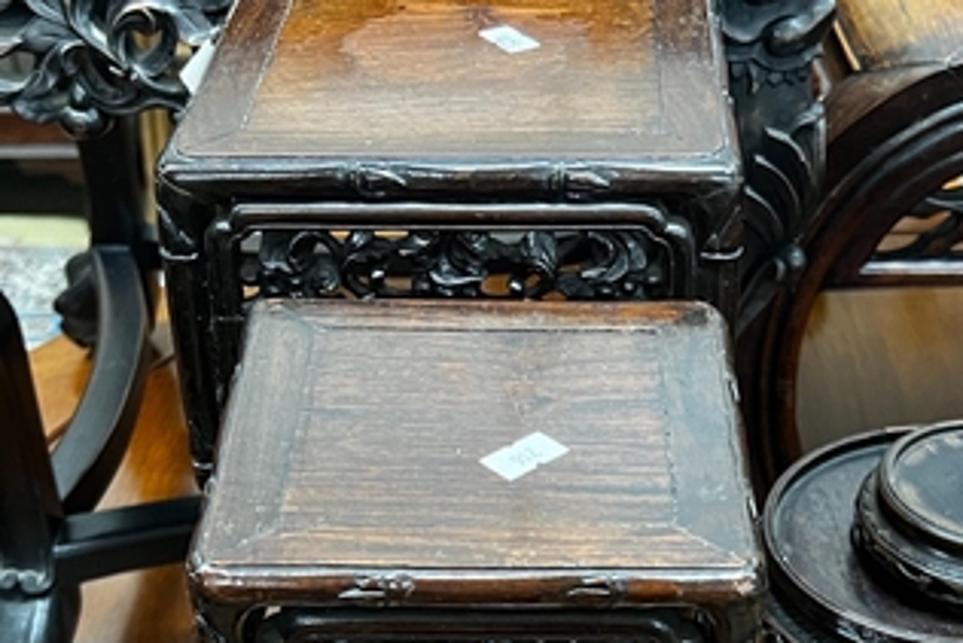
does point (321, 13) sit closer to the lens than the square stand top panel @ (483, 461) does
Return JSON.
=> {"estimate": false}
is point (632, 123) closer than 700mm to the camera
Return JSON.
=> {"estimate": false}
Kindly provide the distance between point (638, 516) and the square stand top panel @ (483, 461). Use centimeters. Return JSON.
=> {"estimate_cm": 8.5}
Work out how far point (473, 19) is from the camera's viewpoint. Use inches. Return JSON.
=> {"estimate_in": 59.3}
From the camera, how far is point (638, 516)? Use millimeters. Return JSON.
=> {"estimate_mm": 1129}
